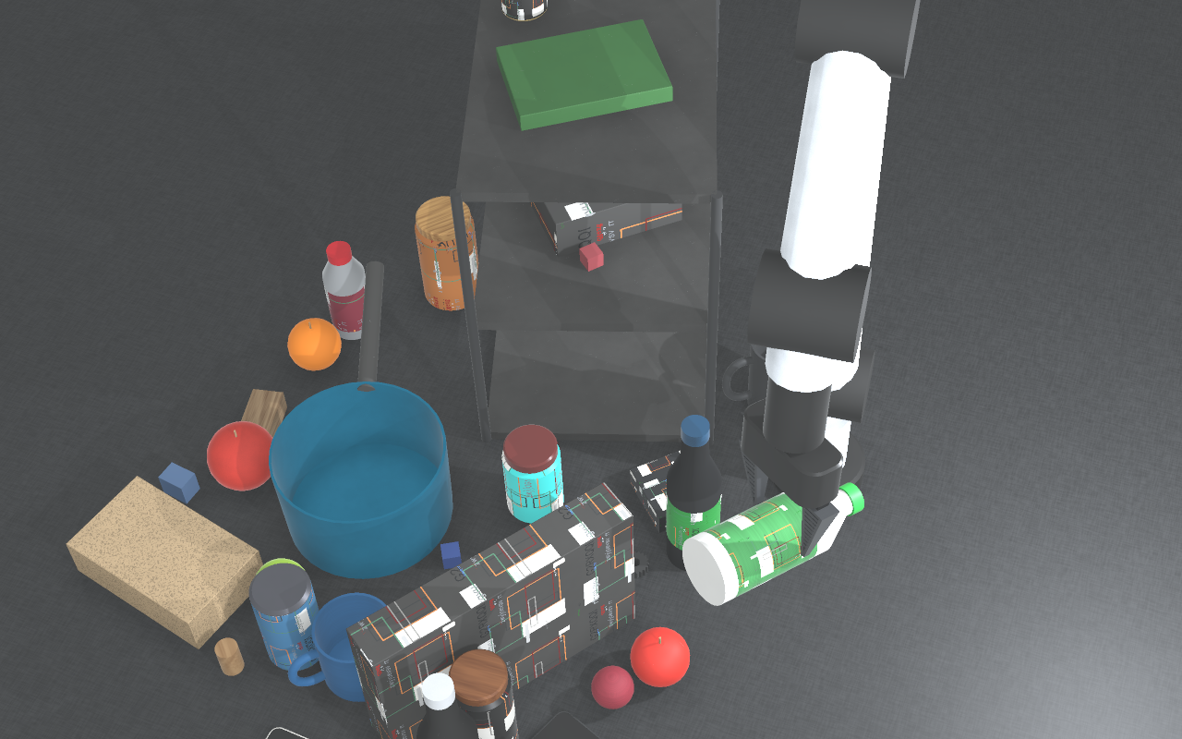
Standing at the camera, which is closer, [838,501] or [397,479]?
[838,501]

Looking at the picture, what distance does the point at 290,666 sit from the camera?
183.5 centimetres

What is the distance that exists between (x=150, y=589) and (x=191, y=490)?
173mm

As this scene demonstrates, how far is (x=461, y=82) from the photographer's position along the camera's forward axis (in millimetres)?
2520

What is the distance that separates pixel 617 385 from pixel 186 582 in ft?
1.861

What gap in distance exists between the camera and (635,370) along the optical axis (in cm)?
214.4

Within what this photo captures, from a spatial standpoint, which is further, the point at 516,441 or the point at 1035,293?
the point at 1035,293

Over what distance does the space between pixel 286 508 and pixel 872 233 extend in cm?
72.3

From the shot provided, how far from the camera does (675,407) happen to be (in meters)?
2.105

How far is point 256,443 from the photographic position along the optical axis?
6.619 ft

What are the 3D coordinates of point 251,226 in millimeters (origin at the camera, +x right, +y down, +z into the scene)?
(-459, -193, 2345)

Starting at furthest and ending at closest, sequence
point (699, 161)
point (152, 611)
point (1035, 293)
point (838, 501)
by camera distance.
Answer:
point (1035, 293) > point (152, 611) > point (699, 161) > point (838, 501)

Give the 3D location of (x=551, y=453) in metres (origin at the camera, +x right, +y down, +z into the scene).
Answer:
(-0.044, 0.094, 1.942)

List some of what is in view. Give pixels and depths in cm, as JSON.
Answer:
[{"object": "bottle", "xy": [692, 489], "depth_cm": 185.5}, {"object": "box", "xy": [502, 609], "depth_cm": 174.8}]

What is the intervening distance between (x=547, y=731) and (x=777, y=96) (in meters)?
1.054

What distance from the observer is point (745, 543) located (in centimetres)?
159.6

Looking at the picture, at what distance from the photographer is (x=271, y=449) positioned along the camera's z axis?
6.414 feet

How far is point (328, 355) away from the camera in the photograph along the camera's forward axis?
7.033ft
